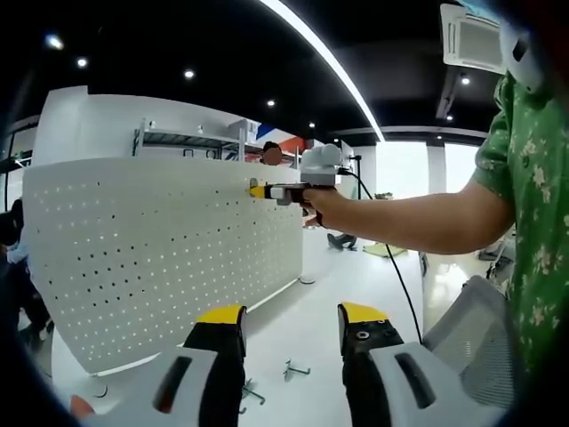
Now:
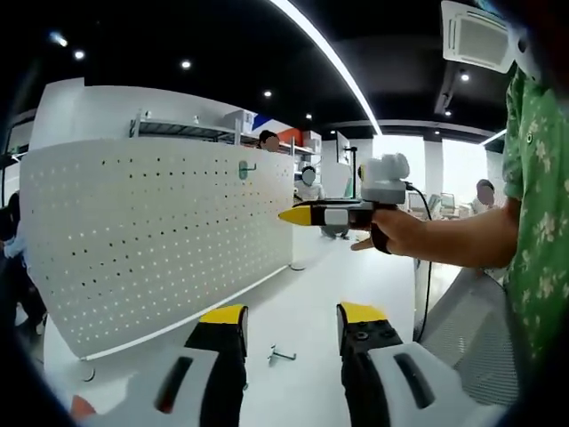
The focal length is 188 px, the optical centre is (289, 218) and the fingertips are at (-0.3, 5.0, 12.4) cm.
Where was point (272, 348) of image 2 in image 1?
[287, 363]
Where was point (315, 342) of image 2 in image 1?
[325, 355]
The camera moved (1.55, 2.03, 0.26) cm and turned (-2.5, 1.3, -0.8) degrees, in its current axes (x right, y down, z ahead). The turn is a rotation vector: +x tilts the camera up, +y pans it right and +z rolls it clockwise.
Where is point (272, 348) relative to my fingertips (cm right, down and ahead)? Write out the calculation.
Same point in image 1: (287, 363)
Lens distortion: too large to triangulate
Depth: about 27.2 cm
Right of the camera: about -2.9 cm
Down from the camera: about 22.9 cm
From the fingertips = (right, down, depth) - fingertips = (-2.9, 22.9, 27.2) - (-0.3, 5.0, 12.4) = (-2.6, 17.9, 14.8) cm
Between the fingers? no
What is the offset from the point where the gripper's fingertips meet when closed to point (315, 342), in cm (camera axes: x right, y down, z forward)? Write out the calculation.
Same point in image 1: (325, 355)
Lens distortion: too large to triangulate
Depth: about 29.8 cm
Right of the camera: about 4.9 cm
Down from the camera: about 23.4 cm
From the fingertips = (right, down, depth) - fingertips = (4.9, 23.4, 29.8) - (-0.3, 5.0, 12.4) = (5.2, 18.4, 17.4) cm
Between the fingers? no
